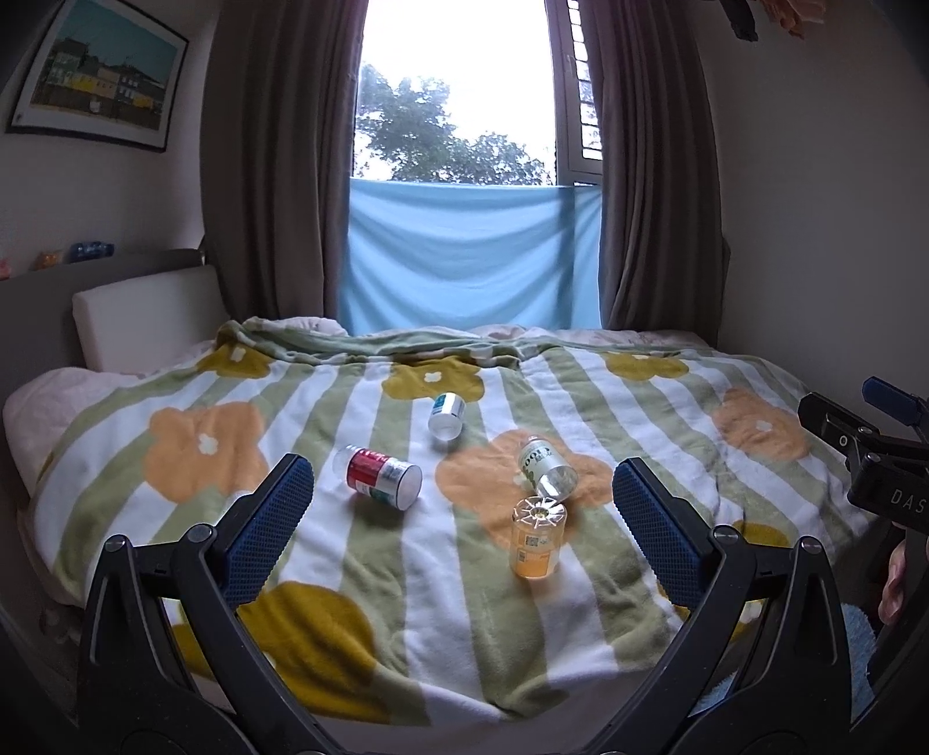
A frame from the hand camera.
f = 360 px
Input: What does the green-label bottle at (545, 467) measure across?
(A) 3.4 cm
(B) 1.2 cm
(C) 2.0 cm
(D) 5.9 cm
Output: D
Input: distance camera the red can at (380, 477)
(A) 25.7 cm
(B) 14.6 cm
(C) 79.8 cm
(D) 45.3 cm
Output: D
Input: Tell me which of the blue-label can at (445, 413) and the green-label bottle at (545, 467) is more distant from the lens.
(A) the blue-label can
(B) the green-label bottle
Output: A
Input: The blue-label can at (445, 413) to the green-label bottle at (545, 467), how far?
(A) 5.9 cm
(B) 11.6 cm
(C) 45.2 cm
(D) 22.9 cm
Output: D
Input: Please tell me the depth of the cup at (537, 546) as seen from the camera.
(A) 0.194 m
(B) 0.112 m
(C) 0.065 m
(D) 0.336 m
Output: D
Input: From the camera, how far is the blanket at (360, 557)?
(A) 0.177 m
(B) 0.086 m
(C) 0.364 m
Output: C
